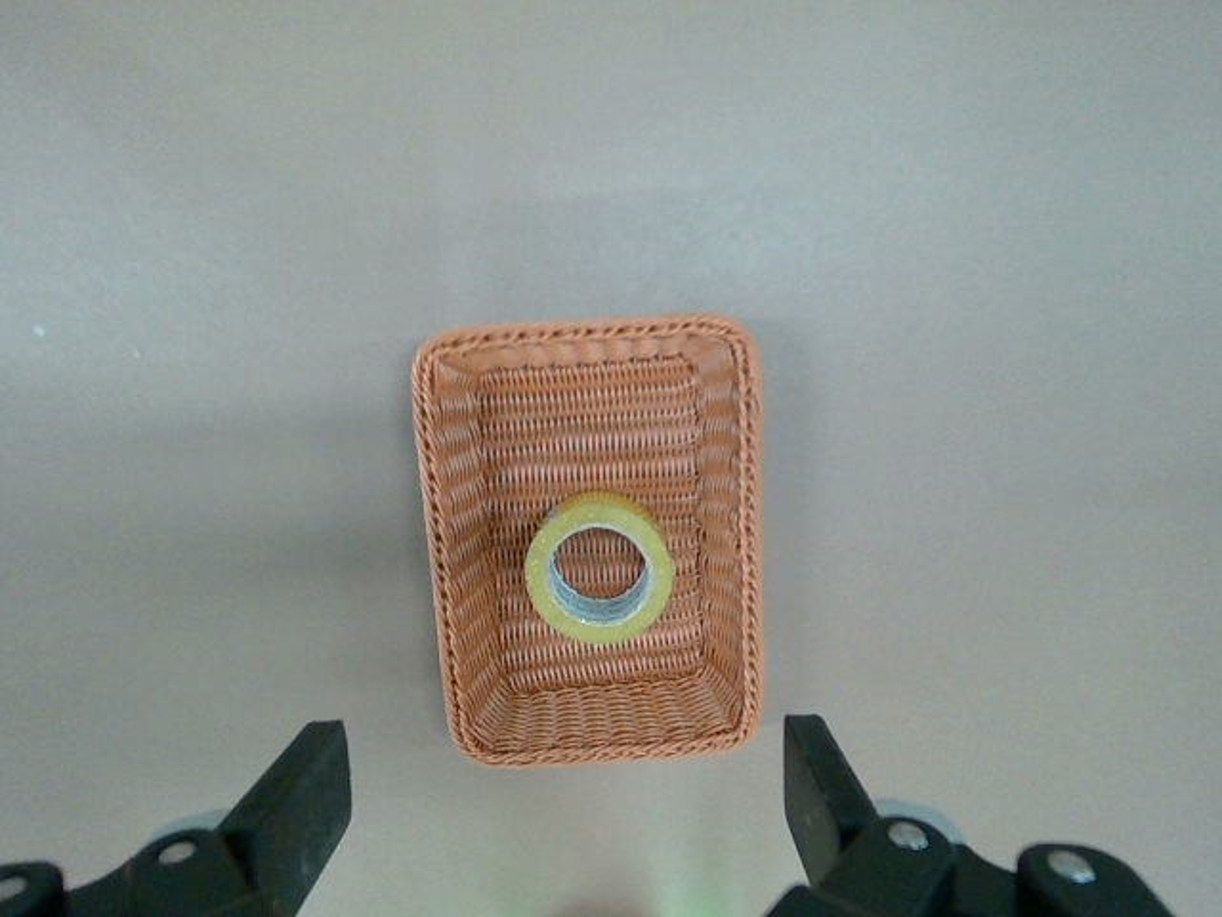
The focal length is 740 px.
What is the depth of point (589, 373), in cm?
57.1
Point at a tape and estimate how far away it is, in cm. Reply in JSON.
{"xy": [587, 619], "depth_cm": 57.8}
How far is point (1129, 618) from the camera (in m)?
0.621
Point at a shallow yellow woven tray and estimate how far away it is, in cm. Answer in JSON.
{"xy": [537, 415], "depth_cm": 57.8}
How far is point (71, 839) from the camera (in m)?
0.653
